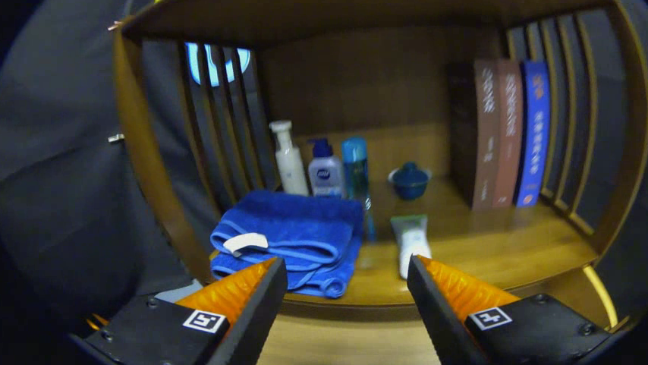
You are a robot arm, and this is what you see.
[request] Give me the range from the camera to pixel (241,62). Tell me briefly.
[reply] About 0.438 metres.
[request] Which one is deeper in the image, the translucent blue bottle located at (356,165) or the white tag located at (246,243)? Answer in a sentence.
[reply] The translucent blue bottle is farther.
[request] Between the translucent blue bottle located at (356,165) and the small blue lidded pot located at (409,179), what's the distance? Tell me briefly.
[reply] Just about 0.101 metres.
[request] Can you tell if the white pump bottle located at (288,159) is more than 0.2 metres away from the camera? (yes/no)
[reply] yes
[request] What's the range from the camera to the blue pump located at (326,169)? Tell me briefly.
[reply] 0.425 metres from the camera.
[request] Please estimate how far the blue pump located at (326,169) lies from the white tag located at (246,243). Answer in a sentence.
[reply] That's roughly 0.211 metres.
